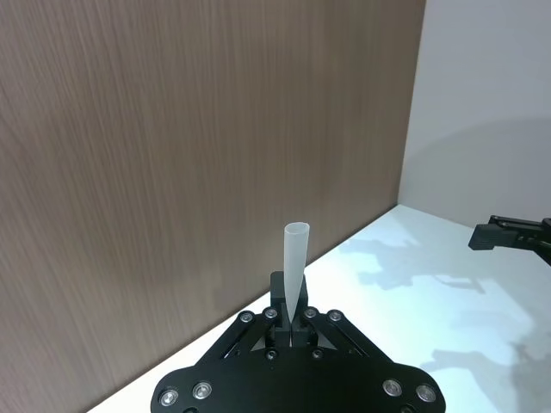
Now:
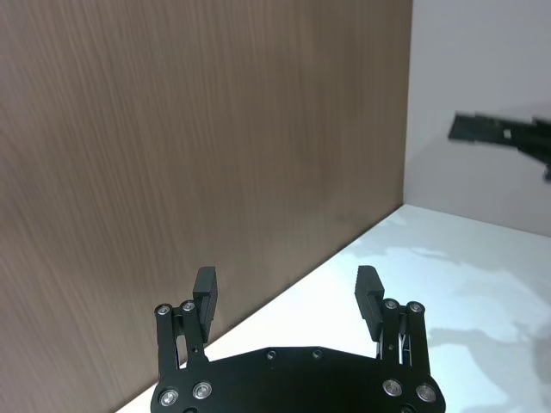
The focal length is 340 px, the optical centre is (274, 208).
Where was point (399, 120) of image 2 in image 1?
[402, 121]
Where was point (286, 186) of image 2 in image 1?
[286, 184]
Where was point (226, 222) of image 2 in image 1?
[225, 218]
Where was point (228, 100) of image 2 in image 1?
[236, 96]
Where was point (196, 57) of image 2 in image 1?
[207, 51]
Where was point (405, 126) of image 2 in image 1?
[407, 128]
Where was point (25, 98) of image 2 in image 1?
[30, 89]
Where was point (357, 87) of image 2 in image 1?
[364, 87]
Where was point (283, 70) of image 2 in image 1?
[293, 67]
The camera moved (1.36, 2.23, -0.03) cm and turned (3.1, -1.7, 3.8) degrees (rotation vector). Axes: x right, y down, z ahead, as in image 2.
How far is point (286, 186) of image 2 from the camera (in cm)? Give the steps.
Same point in image 1: (286, 184)
Lens distortion: small
With the camera's turn undone = (286, 184) rotated by (-3.1, 1.7, -3.8) degrees = (295, 201)
Shift in y = 201 - 186 = 15 px
Pixels from centre = 201 - 208 = -7 px
Depth = (focal length × move down - pixels from centre × move ahead) / shift = (340 × 2.23 - (-7) × (-0.03)) / 15 = (758.2 - 0.21) / 15 = 757.99 / 15 = 50.5 cm
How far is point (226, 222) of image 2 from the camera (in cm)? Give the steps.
Same point in image 1: (225, 218)
Lens distortion: small
With the camera's turn undone = (225, 218) rotated by (-3.1, 1.7, -3.8) degrees = (236, 239)
Shift in y = 239 - 222 = 17 px
Pixels from centre = 239 - 208 = 31 px
Depth = (focal length × move down - pixels from centre × move ahead) / shift = (340 × 2.23 - 31 × (-0.03)) / 17 = (758.2 - (-0.93)) / 17 = 759.13 / 17 = 44.7 cm
